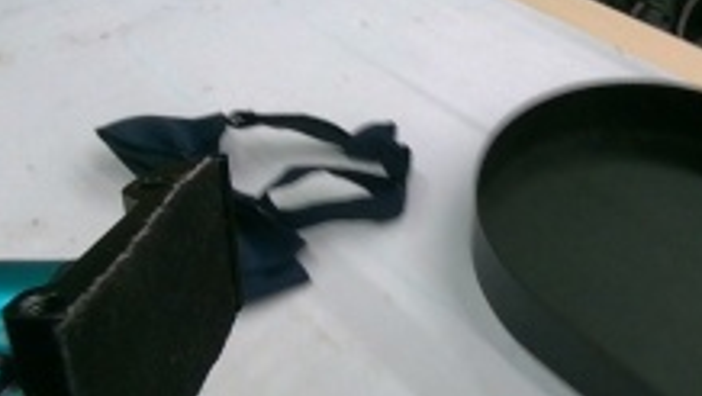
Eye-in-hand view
Which object, the point at (75, 301) or the tray at pixel (664, 262), has more distance to the camera?
tray at pixel (664, 262)
I'd like the distance from the camera to the point at (642, 333). (Unit: centimeters)
24.2
Which has more distance from the camera: the point at (140, 330) or the point at (330, 333)?
point at (330, 333)
